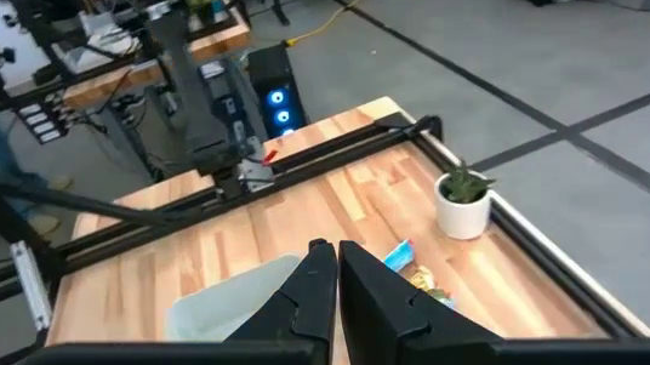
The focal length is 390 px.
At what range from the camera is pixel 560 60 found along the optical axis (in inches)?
100.39

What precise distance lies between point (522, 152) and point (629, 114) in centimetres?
57.4

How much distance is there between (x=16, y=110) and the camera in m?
1.52

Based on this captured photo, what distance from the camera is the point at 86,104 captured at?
1519 millimetres

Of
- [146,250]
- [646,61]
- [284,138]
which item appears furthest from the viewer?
[646,61]

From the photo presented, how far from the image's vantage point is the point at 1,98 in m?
1.48

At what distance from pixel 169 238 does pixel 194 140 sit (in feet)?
0.66

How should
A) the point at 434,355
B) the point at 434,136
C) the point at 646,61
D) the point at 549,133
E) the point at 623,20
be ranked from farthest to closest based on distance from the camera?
the point at 623,20, the point at 646,61, the point at 549,133, the point at 434,136, the point at 434,355

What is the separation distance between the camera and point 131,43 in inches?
63.59

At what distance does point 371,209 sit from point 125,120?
1402 mm

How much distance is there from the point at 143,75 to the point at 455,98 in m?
1.78

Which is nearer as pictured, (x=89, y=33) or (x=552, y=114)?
(x=89, y=33)

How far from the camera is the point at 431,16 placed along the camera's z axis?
354.4 centimetres

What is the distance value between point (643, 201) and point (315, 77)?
223.3 cm

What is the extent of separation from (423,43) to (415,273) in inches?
115.96

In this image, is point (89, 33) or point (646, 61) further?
point (646, 61)

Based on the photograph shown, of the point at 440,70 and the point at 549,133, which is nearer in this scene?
the point at 549,133

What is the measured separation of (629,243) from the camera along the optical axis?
1482 millimetres

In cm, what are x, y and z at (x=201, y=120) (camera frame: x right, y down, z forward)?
(-21.3, -10.7, 67.6)

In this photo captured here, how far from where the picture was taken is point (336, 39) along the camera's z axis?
3626mm

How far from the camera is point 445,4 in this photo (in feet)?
12.07

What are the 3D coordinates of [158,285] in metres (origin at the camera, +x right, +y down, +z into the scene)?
(-0.282, 0.174, 0.648)

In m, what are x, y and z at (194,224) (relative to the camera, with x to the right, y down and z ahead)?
(-0.251, 0.082, 0.745)
